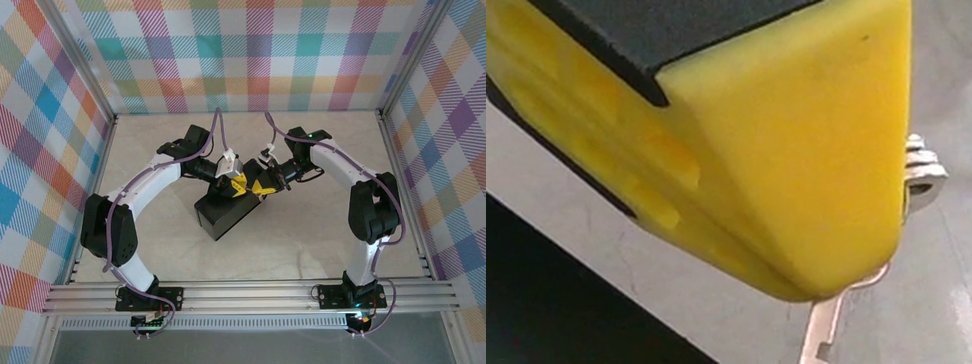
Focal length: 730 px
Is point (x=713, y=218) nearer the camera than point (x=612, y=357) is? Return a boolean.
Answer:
True
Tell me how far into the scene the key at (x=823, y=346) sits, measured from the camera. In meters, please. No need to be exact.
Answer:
0.09 m.
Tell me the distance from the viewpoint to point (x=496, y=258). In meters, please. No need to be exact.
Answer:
0.13 m.
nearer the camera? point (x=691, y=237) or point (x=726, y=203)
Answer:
Point (x=726, y=203).
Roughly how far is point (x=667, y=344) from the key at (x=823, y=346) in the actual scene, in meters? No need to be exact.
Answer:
0.04 m.
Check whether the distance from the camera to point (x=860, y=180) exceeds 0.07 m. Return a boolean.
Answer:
True
